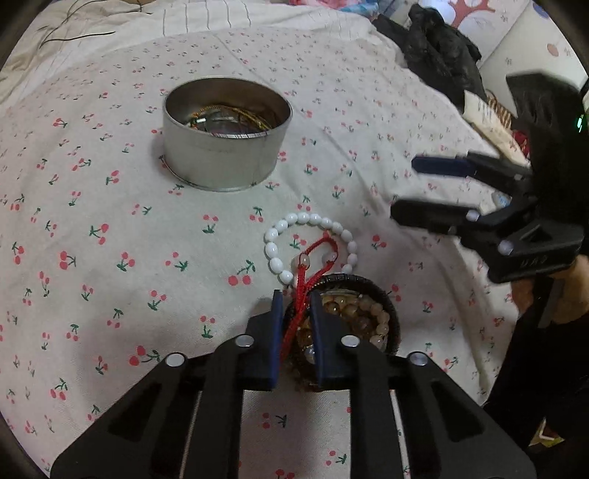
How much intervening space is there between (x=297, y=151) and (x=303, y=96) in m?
0.103

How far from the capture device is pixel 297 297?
12.4 centimetres

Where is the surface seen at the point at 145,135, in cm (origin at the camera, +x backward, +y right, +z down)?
(-15.0, -12.7, -9.0)

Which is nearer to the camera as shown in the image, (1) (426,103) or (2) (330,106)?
(2) (330,106)

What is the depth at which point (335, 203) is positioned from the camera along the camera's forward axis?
182mm

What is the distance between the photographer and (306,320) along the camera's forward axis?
0.118 meters

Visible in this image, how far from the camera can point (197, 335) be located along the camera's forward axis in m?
0.109

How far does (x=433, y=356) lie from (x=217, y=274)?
0.166 meters

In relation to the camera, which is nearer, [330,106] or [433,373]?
[433,373]

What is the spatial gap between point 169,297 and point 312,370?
0.087m

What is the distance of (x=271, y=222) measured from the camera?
0.154m

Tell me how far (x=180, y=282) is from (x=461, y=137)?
23.15 inches

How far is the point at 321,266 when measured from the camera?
156mm

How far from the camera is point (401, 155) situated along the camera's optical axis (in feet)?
0.827

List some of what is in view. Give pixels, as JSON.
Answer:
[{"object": "red cord bracelet", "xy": [307, 273]}]

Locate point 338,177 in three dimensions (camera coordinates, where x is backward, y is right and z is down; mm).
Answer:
(-193, 40, -56)

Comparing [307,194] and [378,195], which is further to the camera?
[378,195]

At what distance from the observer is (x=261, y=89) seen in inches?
6.56
